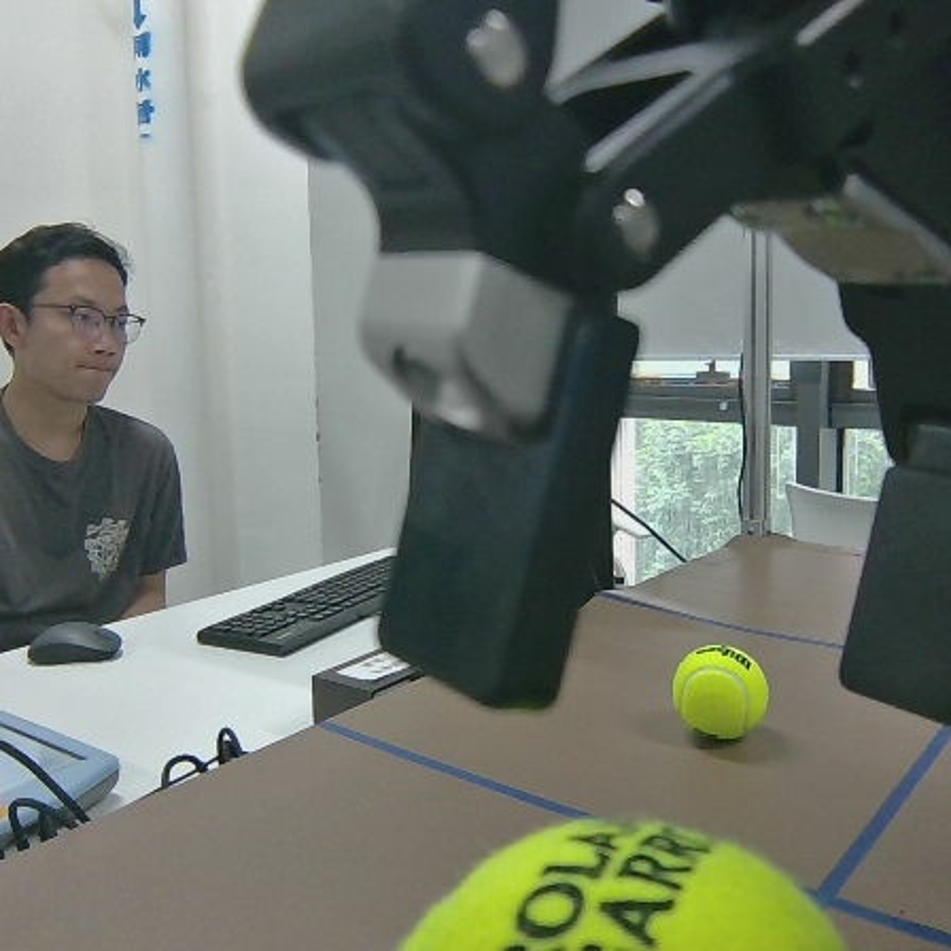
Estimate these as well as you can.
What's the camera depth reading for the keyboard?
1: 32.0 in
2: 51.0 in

2

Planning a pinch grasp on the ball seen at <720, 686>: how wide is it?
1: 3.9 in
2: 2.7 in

2

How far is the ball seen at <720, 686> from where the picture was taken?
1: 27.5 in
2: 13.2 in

1

